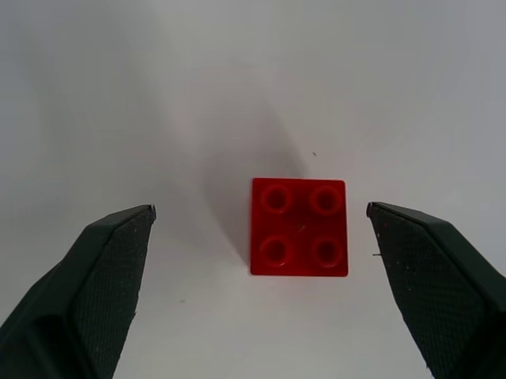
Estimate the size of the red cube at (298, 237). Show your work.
Actual size ≈ 3.3 cm
Opposite edges: (298, 276), (299, 179)
Apparent size = sqrt((299 - 298)^2 + (276 - 179)^2) = 97 px
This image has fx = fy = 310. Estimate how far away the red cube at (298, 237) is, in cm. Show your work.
Distance from the camera = focal length * actual size / apparent size = 310 * 3.3 / 97 = 10.5 cm
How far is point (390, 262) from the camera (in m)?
0.09
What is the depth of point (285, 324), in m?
0.11
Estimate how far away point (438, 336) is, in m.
0.07
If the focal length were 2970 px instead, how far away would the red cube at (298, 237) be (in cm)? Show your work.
Distance from the camera = focal length * actual size / apparent size = 2970 * 3.3 / 97 = 101.0 cm
